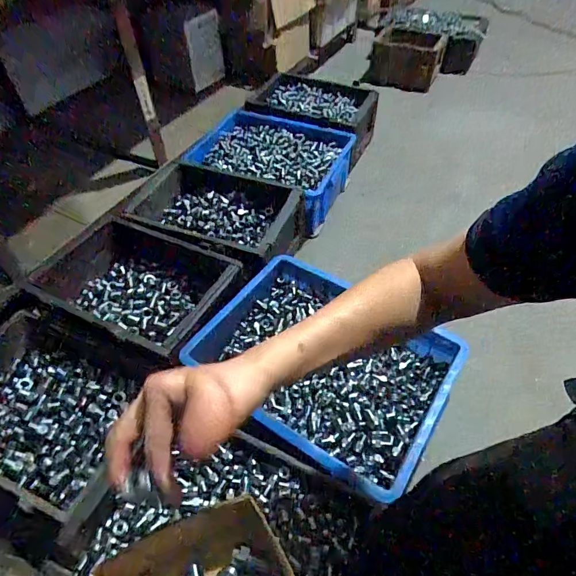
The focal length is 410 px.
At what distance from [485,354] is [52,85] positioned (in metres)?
1.202

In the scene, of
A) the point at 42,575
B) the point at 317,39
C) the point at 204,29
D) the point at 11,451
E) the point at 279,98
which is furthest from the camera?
the point at 317,39

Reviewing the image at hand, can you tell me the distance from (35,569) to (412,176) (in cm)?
108.9

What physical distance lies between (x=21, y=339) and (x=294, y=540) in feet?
2.052

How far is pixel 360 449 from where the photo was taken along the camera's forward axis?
625 mm

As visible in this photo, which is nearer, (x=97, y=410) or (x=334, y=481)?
(x=334, y=481)

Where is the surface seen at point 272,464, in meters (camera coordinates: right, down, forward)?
(-0.022, 0.242, 0.559)

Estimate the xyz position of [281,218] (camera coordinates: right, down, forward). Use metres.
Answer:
(-0.015, -0.174, 1.020)

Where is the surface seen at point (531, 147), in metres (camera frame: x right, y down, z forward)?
(0.583, -0.337, 0.974)

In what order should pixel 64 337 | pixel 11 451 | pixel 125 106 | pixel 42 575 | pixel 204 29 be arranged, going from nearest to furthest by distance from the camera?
pixel 42 575 < pixel 11 451 < pixel 64 337 < pixel 125 106 < pixel 204 29

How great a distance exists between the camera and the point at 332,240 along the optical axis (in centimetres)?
111.3

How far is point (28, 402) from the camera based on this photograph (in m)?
0.687

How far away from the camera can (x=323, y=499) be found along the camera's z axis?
524mm

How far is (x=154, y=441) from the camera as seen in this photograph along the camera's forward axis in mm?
268

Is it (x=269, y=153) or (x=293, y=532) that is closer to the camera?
(x=293, y=532)

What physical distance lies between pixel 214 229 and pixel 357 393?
50.7cm

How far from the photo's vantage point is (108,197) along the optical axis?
1.218m

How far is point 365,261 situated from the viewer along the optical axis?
3.796 ft

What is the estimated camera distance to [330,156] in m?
1.102

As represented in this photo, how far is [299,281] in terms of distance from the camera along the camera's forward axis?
81.0 centimetres

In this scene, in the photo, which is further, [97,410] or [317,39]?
[317,39]

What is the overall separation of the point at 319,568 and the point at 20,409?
0.541 meters

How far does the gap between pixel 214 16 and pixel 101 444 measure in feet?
3.520
